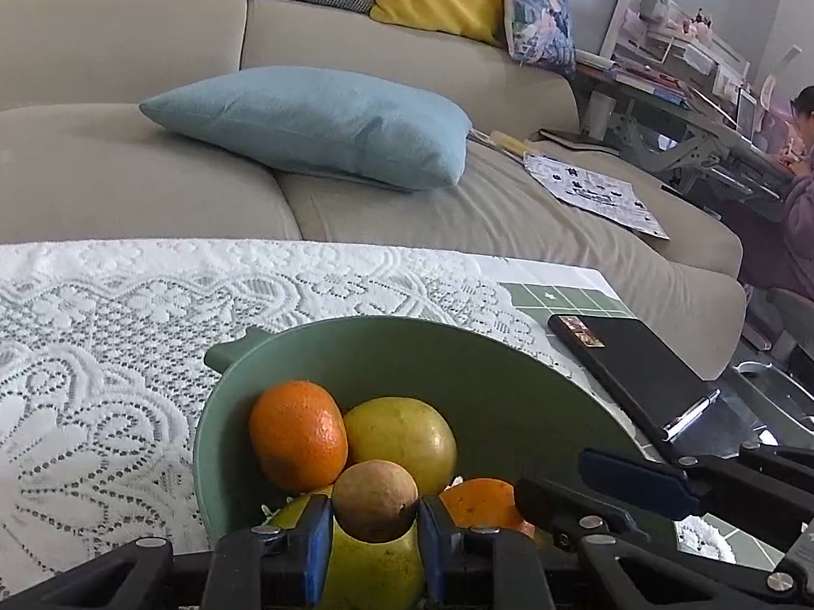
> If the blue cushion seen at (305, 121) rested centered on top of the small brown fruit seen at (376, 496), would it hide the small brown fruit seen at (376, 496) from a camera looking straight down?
Yes.
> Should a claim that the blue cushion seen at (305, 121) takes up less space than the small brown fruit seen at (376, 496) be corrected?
Yes.
